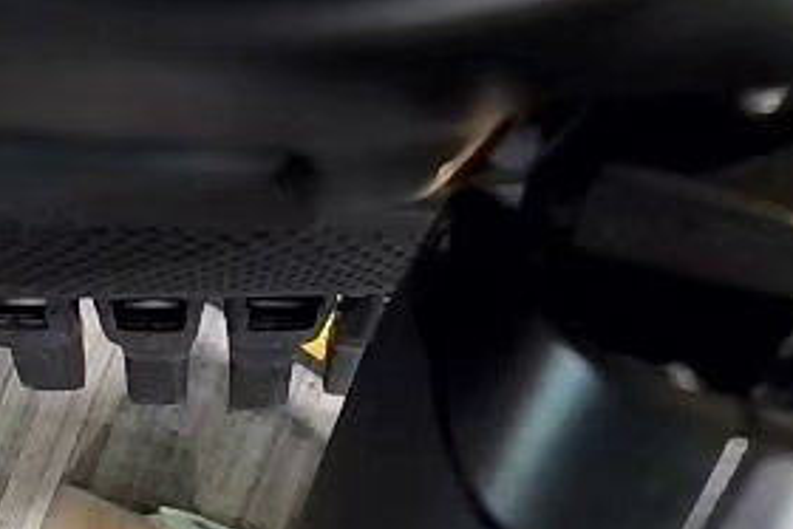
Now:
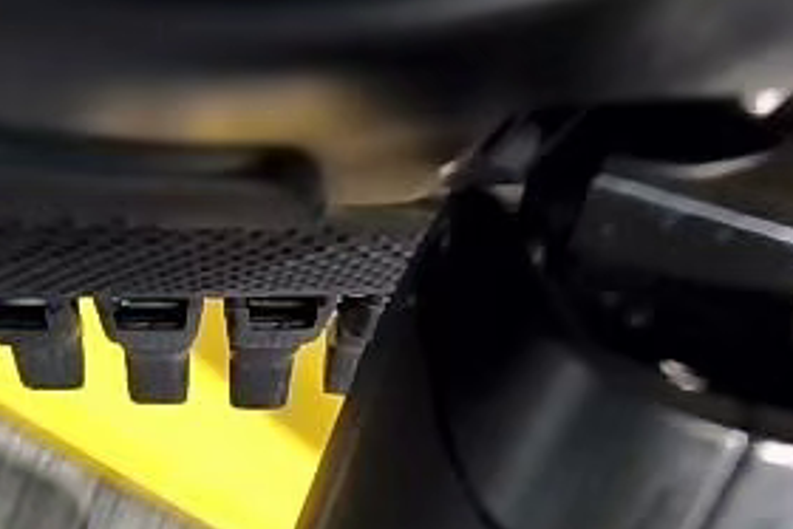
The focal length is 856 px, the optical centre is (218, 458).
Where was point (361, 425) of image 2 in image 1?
on the gripper
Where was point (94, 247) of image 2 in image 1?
on the gripper
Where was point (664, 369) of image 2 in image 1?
on the gripper
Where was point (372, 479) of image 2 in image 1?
on the gripper
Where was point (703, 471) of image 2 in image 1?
moved
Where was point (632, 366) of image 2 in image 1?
on the gripper
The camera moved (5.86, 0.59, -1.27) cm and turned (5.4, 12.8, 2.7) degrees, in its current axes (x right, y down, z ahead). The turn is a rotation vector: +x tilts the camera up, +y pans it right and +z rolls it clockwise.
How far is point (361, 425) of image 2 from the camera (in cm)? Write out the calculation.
Match in image 1: it moves with the camera, so can't triangulate
Depth: about 8.2 cm
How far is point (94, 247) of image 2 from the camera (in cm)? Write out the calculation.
Match in image 1: it moves with the camera, so can't triangulate
Depth: about 10.2 cm
